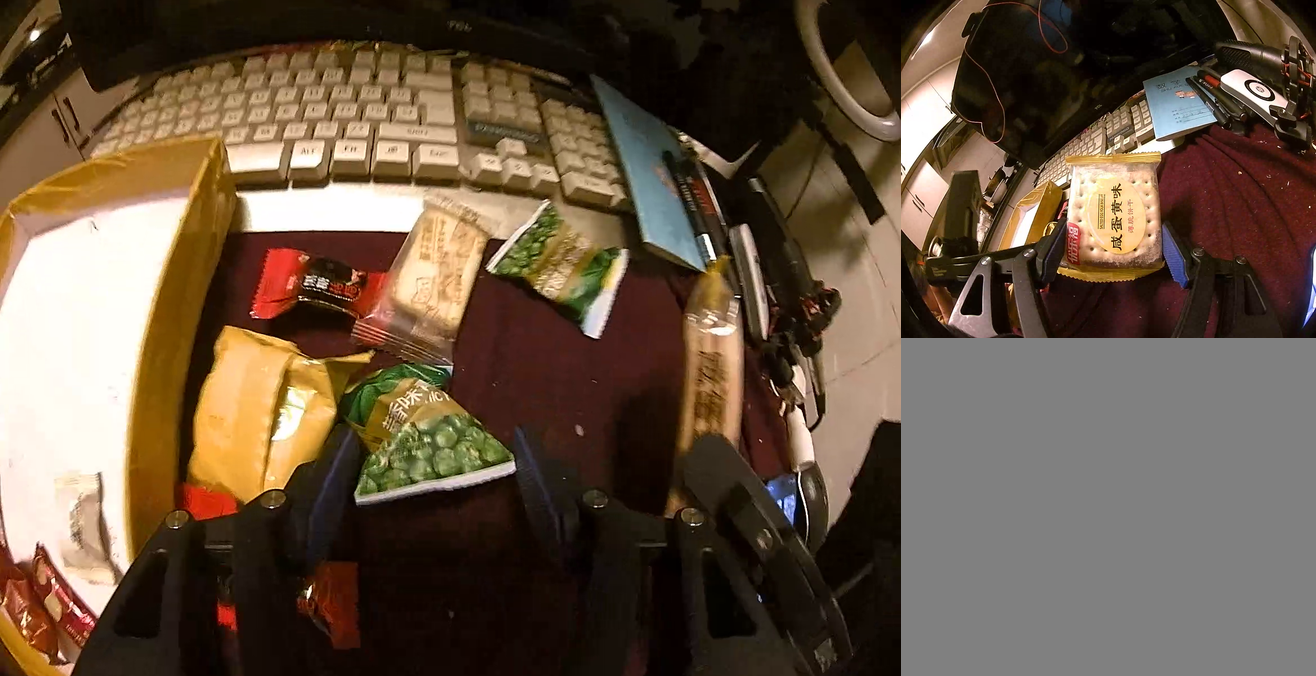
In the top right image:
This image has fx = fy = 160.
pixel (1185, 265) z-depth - 63mm
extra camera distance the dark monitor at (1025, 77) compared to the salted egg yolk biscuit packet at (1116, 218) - 165mm
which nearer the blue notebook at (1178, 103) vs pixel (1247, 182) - Pixel (1247, 182)
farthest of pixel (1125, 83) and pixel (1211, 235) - Pixel (1125, 83)
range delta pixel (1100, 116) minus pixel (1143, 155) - 238mm
